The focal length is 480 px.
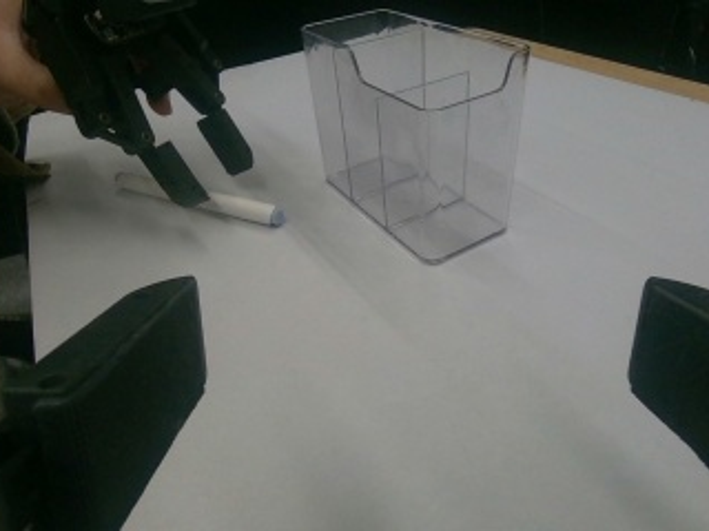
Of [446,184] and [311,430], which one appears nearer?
[311,430]

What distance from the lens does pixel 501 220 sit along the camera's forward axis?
27.0cm

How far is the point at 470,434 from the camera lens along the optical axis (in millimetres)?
180

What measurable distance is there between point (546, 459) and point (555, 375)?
39mm

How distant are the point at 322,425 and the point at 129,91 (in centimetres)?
20.5

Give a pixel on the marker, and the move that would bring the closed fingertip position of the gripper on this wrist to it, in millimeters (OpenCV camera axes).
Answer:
(229, 206), offset (-91, -46, 196)

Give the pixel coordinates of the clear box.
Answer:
(417, 122)

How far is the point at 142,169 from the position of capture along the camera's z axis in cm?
38.0

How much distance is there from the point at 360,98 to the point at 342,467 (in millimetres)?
177

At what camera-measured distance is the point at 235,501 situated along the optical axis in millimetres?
167

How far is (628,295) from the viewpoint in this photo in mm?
231

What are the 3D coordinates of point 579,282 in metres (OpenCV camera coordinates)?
(0.114, 0.008, 0.241)

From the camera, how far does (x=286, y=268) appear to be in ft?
0.877

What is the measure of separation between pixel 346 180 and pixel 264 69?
0.326m

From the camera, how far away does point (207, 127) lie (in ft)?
1.019

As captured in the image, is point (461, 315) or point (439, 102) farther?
point (439, 102)

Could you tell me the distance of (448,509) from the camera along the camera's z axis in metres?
0.159

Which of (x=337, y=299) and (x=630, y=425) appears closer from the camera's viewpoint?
(x=630, y=425)

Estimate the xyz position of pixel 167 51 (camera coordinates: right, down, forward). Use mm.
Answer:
(-110, -126, 284)
